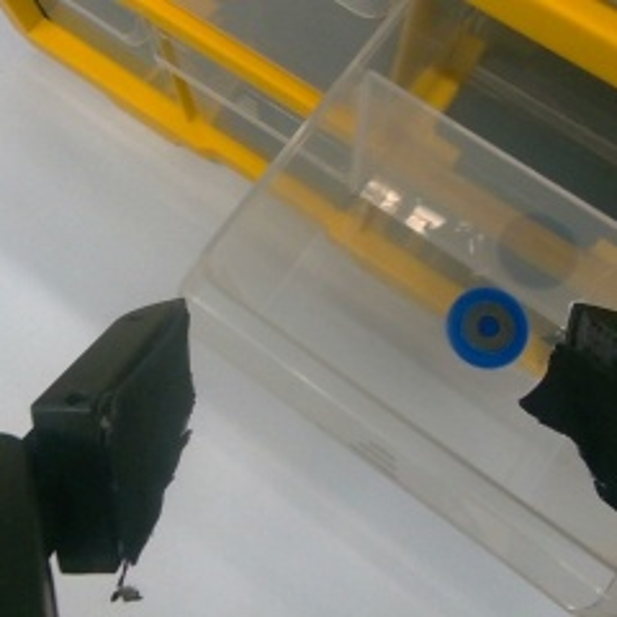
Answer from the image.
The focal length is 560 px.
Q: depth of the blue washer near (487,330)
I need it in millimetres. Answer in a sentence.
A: Along the camera's viewing axis, the blue washer near (487,330) is 197 millimetres out.
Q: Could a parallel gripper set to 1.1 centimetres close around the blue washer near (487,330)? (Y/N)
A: N
